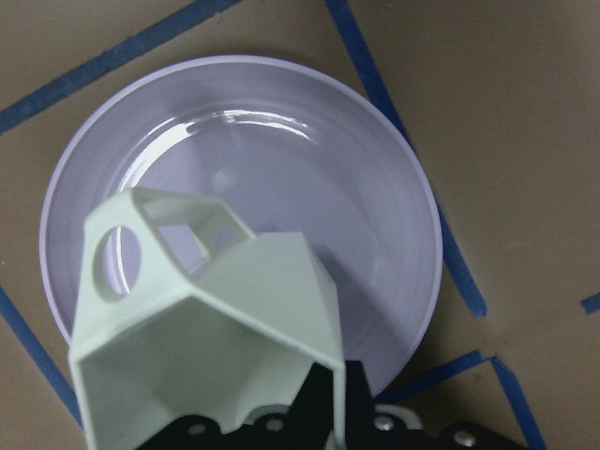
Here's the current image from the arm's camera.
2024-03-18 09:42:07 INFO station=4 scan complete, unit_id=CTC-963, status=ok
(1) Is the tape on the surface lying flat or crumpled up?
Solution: Flat
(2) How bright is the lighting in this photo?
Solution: The lighting is fairly dim, with some shiny reflections.
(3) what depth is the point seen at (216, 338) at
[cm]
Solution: 20.7
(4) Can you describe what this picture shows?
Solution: A white angular object with openings in it is in front of a round pale lavender plate on a brown surface.
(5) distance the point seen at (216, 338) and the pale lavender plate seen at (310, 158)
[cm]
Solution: 10.1
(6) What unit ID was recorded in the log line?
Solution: CTC-963
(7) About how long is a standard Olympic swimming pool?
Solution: An Olympic swimming pool is 50 metres long.
